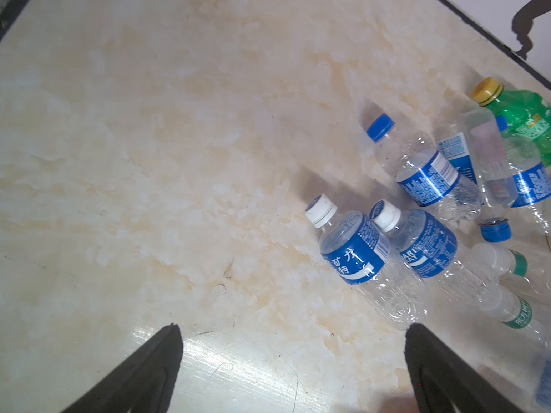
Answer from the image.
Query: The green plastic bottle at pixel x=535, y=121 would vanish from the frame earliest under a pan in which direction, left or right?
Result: left
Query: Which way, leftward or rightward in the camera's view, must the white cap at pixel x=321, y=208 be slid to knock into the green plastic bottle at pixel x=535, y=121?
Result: rightward
